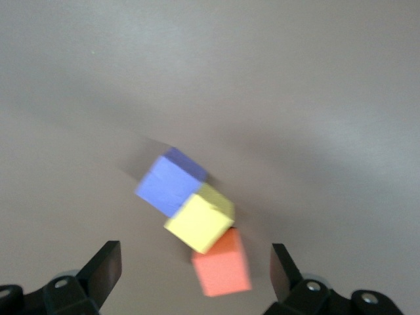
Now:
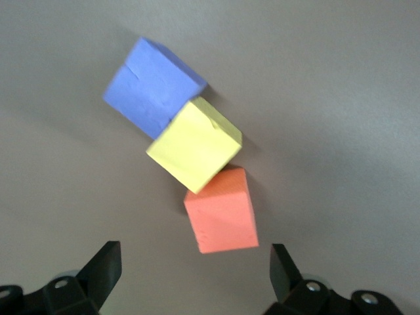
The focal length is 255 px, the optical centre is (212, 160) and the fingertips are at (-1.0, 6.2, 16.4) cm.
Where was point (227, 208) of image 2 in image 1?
[226, 263]
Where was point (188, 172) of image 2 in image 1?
[195, 239]
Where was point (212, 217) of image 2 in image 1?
[215, 270]
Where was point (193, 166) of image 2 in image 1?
[199, 235]
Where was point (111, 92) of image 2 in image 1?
[140, 188]
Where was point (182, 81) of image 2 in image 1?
[190, 181]
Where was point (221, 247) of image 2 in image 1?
[223, 292]
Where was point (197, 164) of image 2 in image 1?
[202, 234]
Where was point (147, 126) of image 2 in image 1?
[165, 210]
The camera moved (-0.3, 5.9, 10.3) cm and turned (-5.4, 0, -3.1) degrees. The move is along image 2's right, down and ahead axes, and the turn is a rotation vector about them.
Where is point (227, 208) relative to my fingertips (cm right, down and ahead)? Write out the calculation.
Match in image 1: (226, 263)
Lens distortion: small
With the camera's turn undone = (226, 263) rotated by (5.4, 0, 3.1) degrees = (221, 237)
Shift in y = 237 − 208 = 29 px
Pixels from centre = 237 − 160 = 77 px
Depth = (focal length × move down − pixels from centre × move ahead) ÷ shift = (255 × 5.9 − 77 × 10.3) ÷ 29 = (1504.5 − 793.1) ÷ 29 = 711.4 ÷ 29 = 24.5 cm
Right of the camera = (x − centre x) × depth ÷ focal length = (227 − 212) × 24.5 ÷ 255 = 1.4 cm
Down from the camera = (y − centre y) × depth ÷ focal length = (208 − 160) × 24.5 ÷ 255 = 4.6 cm
Offset = (right, down, depth) − fingertips = (1.4, 4.6, 24.5) − (-1.0, 6.2, 16.4) = (2.4, -1.6, 8.1) cm
Would closing now pinch that exact spot? no
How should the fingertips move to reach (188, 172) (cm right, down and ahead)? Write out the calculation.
Match in image 1: (195, 239)
Lens distortion: small
With the camera's turn undone = (195, 239) rotated by (5.4, 0, 3.1) degrees = (192, 212)
Shift in y = 212 − 172 = 40 px
Pixels from centre = 212 − 160 = 52 px
Depth = (focal length × move down − pixels from centre × move ahead) ÷ shift = (255 × 5.9 − 52 × 10.3) ÷ 40 = (1504.5 − 535.6) ÷ 40 = 968.9 ÷ 40 = 24.2 cm
Right of the camera = (x − centre x) × depth ÷ focal length = (188 − 212) × 24.2 ÷ 255 = -2.3 cm
Down from the camera = (y − centre y) × depth ÷ focal length = (172 − 160) × 24.2 ÷ 255 = 1.1 cm
Offset = (right, down, depth) − fingertips = (-2.3, 1.1, 24.2) − (-1.0, 6.2, 16.4) = (-1.3, -5.1, 7.8) cm
Would closing now pinch that exact spot? no
